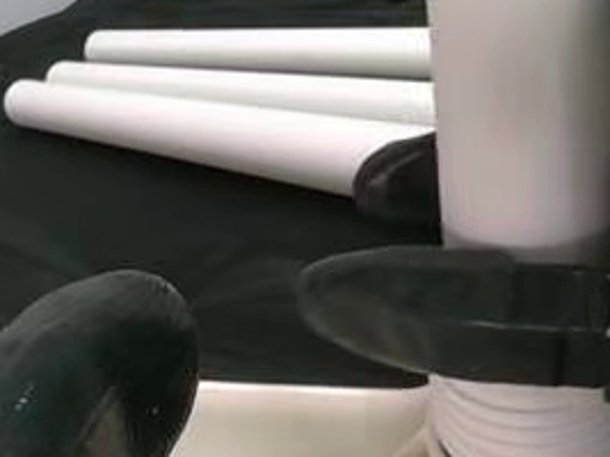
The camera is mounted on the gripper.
In terms of distance to the camera, between pixel (576, 307) and pixel (97, 172) the larger belongs to pixel (97, 172).
Behind pixel (599, 177), at a greater camera distance, sits pixel (320, 380), by 12.0 cm.
From where the picture was taken, pixel (282, 145) is about 39.6 cm away.
The camera is separated from pixel (250, 270) by 36.6 cm.
The segment joining pixel (97, 172) and pixel (576, 307) has a length of 32.5 cm.
Pixel (135, 247) is at a depth of 39.5 cm.
Measured point to point, pixel (250, 270) and pixel (135, 247) are 5.9 cm apart.
